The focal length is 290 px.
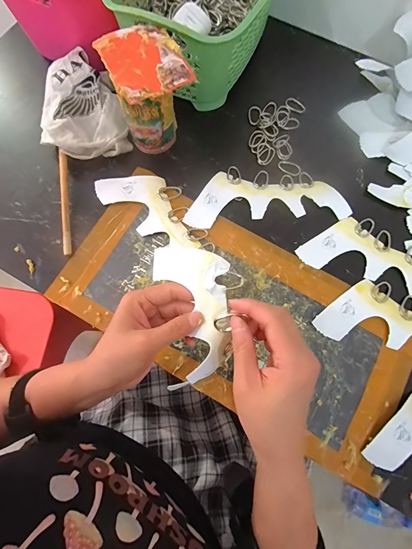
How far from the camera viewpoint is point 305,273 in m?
0.38

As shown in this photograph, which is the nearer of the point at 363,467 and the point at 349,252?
the point at 363,467

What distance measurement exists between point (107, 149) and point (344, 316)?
39.2 cm

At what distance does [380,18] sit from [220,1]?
0.816ft

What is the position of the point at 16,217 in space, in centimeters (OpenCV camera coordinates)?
(-26.3, -7.9, 40.3)

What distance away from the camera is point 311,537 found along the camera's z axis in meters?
0.24

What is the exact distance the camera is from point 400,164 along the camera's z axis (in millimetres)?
424

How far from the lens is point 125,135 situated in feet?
1.37

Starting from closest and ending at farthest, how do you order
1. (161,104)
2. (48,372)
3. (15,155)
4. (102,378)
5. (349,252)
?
(102,378) → (48,372) → (161,104) → (349,252) → (15,155)

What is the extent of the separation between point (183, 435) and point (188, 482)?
5.7 centimetres

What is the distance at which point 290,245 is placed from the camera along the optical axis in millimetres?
392

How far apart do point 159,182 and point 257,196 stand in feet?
0.46

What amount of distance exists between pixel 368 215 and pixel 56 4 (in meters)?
0.49

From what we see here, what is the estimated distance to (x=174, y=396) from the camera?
1.534ft

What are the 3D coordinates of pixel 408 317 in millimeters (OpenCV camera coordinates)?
(254, 54, 365)

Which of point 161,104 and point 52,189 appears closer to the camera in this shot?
point 161,104

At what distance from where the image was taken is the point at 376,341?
14.17 inches

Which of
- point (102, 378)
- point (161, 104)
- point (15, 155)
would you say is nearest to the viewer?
point (102, 378)

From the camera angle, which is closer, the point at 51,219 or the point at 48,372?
the point at 48,372

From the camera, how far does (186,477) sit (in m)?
0.36

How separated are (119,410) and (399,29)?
2.239ft

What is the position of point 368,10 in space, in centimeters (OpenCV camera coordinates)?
(25.3, -41.0, 45.0)

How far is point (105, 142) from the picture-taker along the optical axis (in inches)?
15.99
